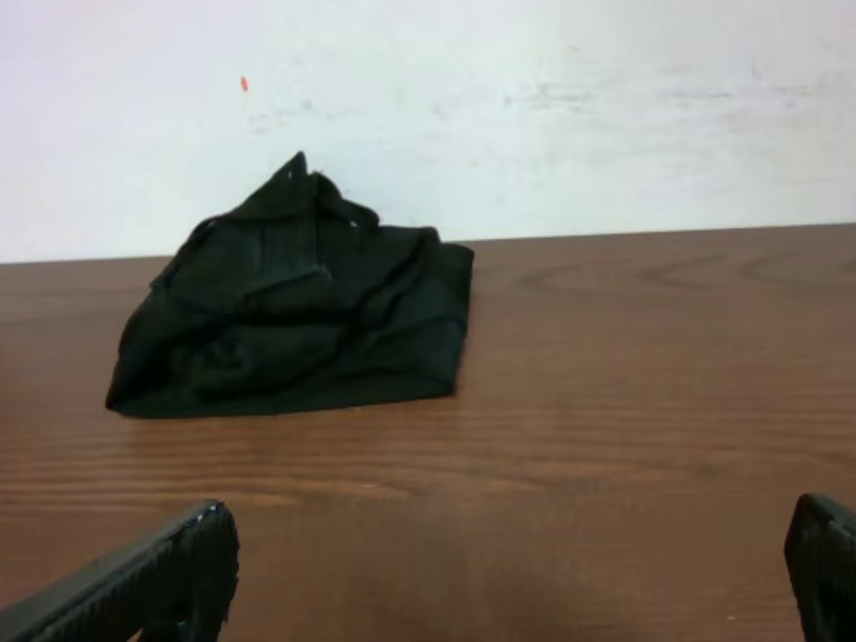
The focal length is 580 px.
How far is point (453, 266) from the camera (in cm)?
49.9
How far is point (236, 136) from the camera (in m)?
0.558
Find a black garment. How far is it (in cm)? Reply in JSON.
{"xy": [300, 314], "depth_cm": 37.6}
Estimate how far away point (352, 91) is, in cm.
54.3
